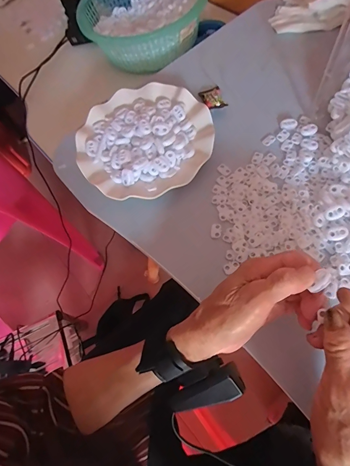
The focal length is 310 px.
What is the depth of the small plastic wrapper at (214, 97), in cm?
45.2
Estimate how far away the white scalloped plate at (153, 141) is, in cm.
42.0
